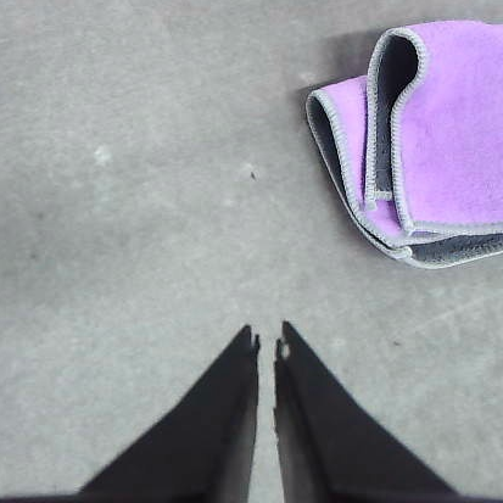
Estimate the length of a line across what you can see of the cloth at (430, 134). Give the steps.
Real size ≈ 13.3 cm
Edge pixels: (403, 27), (463, 261)
Size in the image = √((463 - 403)² + (261 - 27)²) = 242 px
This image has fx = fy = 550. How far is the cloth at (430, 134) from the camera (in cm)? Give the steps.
Distance = focal length × real size / size in the image = 550 × 13.3 / 242 = 30.2 cm
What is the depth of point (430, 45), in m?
0.294
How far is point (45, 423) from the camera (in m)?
0.260
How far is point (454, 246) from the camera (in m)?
0.318
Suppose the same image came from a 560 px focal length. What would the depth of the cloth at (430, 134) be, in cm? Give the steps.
Distance = focal length × real size / size in the image = 560 × 13.3 / 242 = 30.8 cm
